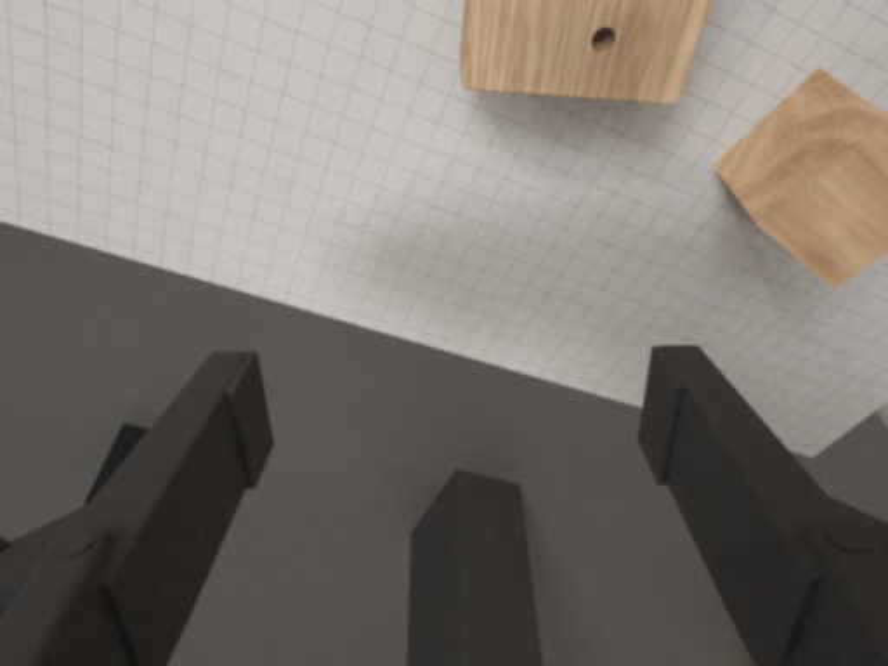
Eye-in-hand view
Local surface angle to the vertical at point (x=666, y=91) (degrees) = 90
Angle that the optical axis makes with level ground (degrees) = 48
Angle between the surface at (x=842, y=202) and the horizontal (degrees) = 0
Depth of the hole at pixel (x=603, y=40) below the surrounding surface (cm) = 1
